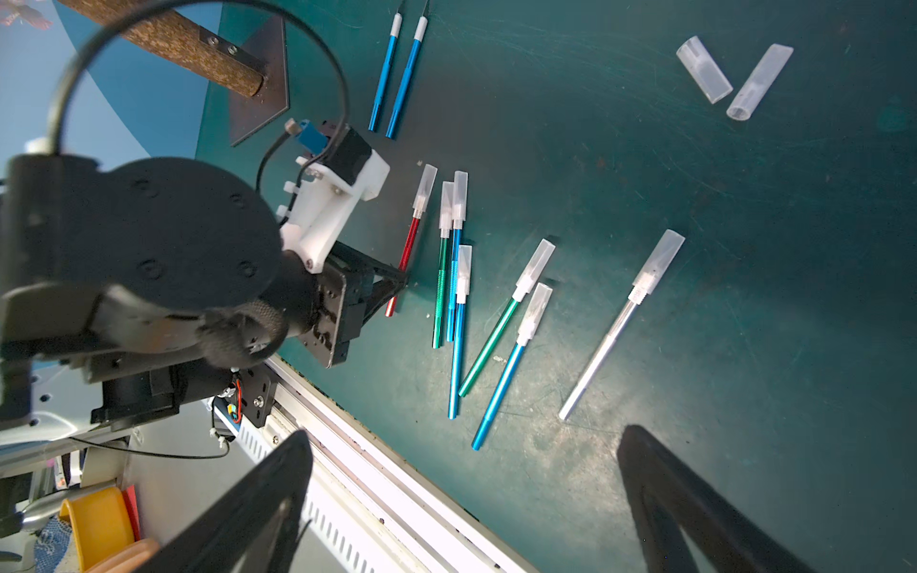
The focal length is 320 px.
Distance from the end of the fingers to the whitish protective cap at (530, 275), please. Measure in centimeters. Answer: roughly 17.1 centimeters
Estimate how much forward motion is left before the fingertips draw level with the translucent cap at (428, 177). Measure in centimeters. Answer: The translucent cap at (428, 177): 25.0 centimeters.
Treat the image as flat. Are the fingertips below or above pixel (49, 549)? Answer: In the image, the fingertips are above pixel (49, 549).
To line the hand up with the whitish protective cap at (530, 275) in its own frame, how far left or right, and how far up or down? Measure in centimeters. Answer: Move the gripper 5.4 centimeters right and 2.8 centimeters down.
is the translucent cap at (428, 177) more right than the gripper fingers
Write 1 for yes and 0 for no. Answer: 0
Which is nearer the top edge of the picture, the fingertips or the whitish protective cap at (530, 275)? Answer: The whitish protective cap at (530, 275) is nearer the top of the picture than the fingertips.
